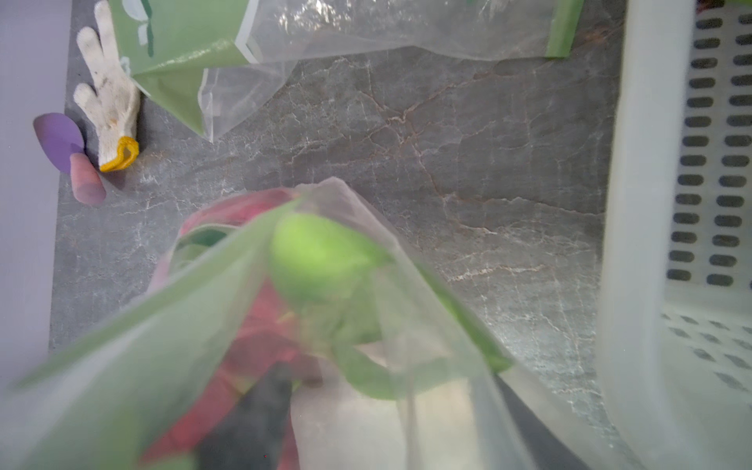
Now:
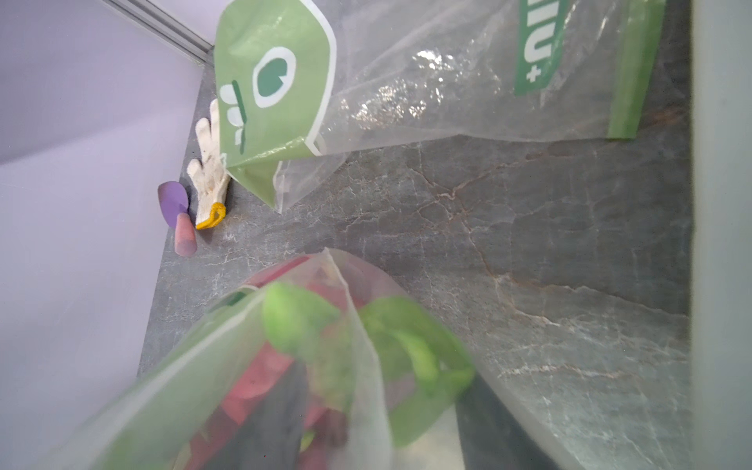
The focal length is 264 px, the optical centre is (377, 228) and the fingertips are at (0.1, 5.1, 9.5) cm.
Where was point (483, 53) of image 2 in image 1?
out of view
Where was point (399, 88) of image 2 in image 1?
out of view
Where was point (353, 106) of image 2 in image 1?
[291, 5]
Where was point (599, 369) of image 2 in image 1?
[525, 265]
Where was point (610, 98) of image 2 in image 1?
[551, 15]
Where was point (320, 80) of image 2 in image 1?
out of view
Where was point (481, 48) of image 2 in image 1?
out of view
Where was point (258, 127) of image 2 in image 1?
[169, 21]
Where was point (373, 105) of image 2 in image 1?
[316, 6]
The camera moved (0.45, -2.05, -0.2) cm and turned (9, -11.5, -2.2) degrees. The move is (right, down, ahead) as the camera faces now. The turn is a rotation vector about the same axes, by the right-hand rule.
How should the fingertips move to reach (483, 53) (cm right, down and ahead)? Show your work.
In image 1: out of view, so can't triangulate
Estimated depth ~ 13.7 cm
Right of the camera ~ 5.5 cm
Down from the camera ~ -8.5 cm
From the fingertips = (right, down, depth) - fingertips = (5.5, -8.5, 13.7) - (0.1, 5.1, 9.5) = (5.4, -13.6, 4.2) cm
If I closed now, would that point be between the fingertips? no
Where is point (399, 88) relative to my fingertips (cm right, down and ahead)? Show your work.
In image 1: out of view, so can't triangulate
Estimated depth ~ 15.1 cm
Right of the camera ~ 1.3 cm
Down from the camera ~ -7.5 cm
From the fingertips = (right, down, depth) - fingertips = (1.3, -7.5, 15.1) - (0.1, 5.1, 9.5) = (1.2, -12.6, 5.6) cm
If I closed now, would that point be between the fingertips? no
